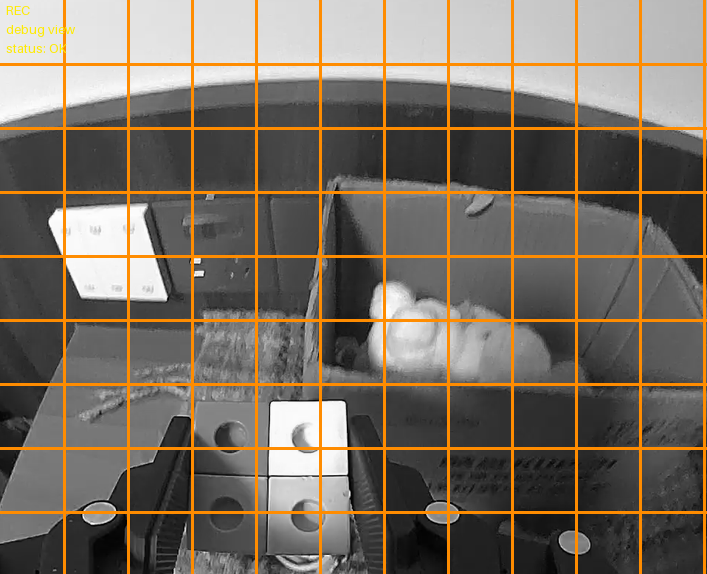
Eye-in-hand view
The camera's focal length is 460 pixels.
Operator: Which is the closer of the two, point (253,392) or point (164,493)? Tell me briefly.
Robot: Of point (253,392) and point (164,493), the lower depth value goes to point (164,493).
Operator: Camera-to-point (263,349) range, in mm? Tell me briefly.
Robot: The estimated depth of point (263,349) from the camera is 356 mm.
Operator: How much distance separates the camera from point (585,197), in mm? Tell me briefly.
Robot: The range from the camera to point (585,197) is 303 mm.
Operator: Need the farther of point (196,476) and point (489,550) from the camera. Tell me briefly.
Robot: Of point (196,476) and point (489,550), the one farther from the camera is point (196,476).
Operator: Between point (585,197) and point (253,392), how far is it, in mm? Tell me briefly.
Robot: A straight line from point (253,392) to point (585,197) would be 291 mm long.
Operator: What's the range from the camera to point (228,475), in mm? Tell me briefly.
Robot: The distance between the lens and point (228,475) is 101 mm.
